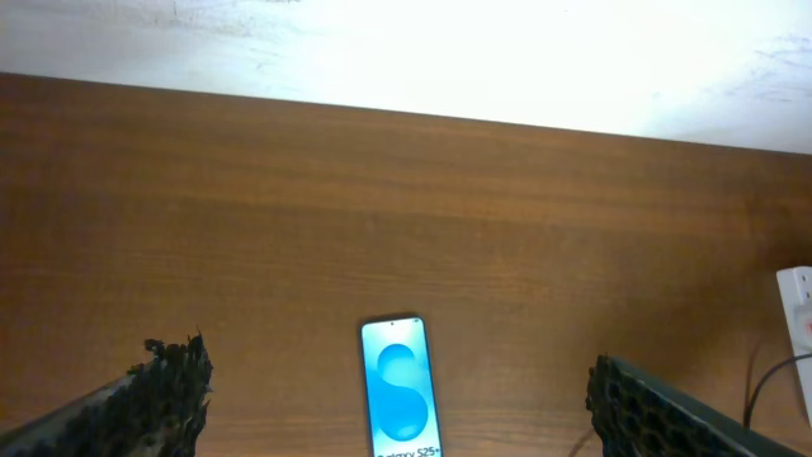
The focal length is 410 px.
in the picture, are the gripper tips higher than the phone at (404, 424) yes
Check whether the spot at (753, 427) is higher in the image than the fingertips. no
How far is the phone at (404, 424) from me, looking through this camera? 44.8 cm
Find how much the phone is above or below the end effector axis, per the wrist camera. down 31.6 cm
